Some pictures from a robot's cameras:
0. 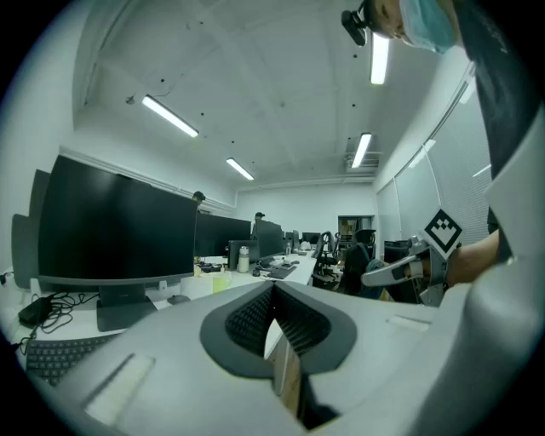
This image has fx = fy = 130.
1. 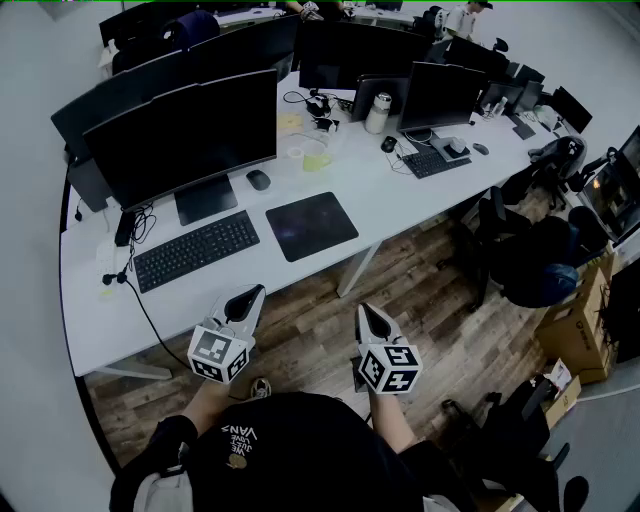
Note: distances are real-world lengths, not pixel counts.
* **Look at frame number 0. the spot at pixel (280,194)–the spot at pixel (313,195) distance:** 1.22 meters
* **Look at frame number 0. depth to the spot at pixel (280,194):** 4.75 meters
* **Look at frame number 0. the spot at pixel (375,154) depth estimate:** 2.83 meters
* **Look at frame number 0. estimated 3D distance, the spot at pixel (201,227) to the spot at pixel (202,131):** 3.14 meters
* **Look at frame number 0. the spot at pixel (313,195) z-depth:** 4.32 meters
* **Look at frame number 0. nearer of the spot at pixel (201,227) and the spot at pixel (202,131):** The spot at pixel (201,227)
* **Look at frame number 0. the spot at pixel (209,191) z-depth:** 3.99 meters
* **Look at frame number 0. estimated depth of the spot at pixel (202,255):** 0.97 meters
